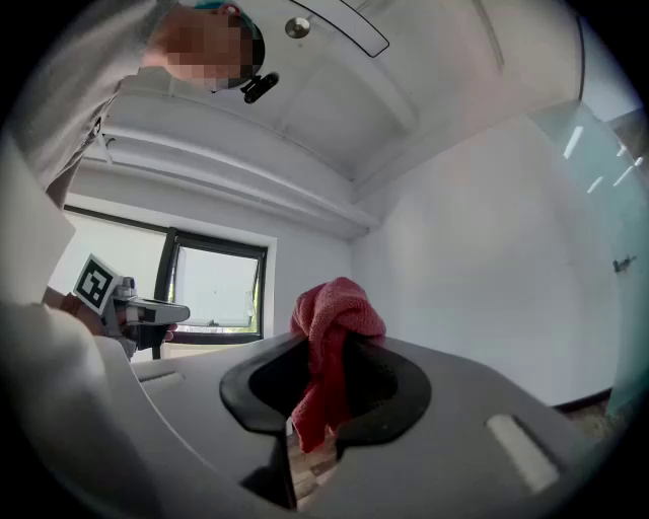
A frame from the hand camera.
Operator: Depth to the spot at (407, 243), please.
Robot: 1.4 metres
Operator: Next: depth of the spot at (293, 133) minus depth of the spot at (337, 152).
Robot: -0.4 metres
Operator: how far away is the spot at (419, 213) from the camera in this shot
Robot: 1.4 metres
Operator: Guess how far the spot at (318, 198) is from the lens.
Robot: 1.2 metres
